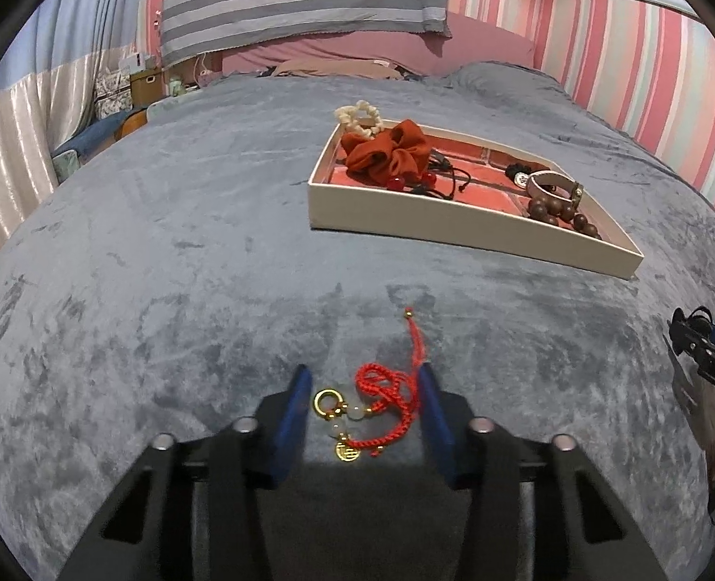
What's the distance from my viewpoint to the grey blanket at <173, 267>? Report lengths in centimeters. approx. 17cm
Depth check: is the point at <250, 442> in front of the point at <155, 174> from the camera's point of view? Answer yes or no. yes
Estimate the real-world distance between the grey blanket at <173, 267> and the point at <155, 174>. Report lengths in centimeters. approx. 22cm
